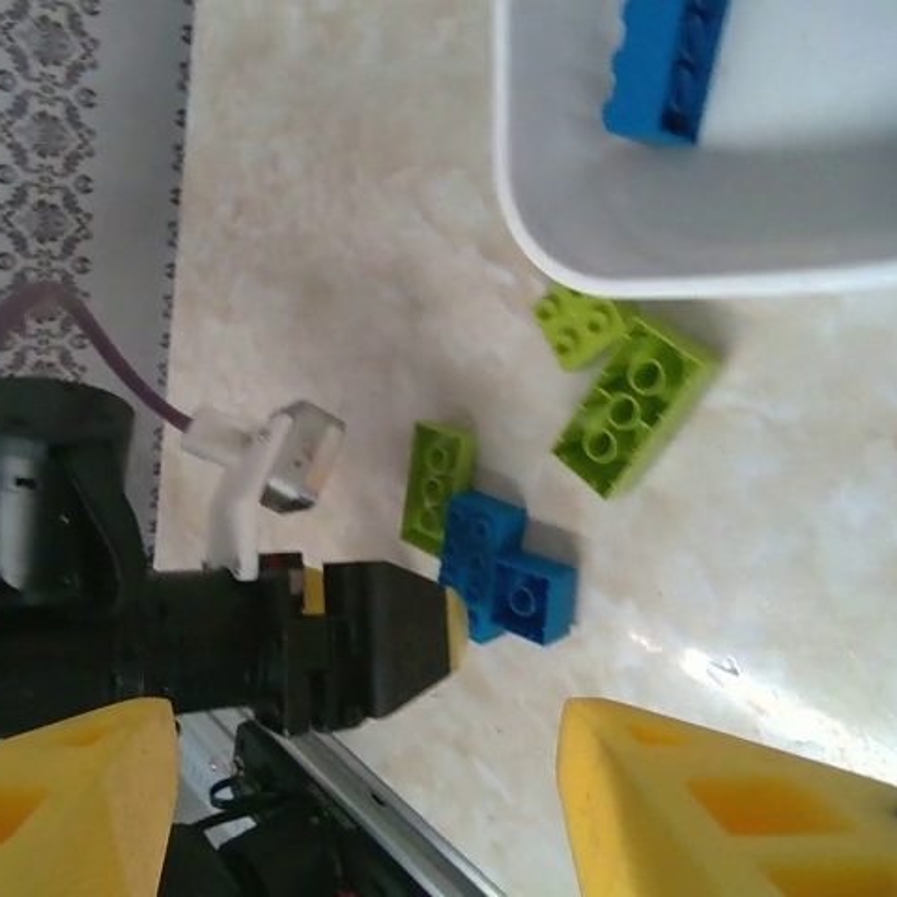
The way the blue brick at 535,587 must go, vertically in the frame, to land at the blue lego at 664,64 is up.
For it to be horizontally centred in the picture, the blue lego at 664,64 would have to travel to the left.
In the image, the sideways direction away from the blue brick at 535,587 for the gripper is left.
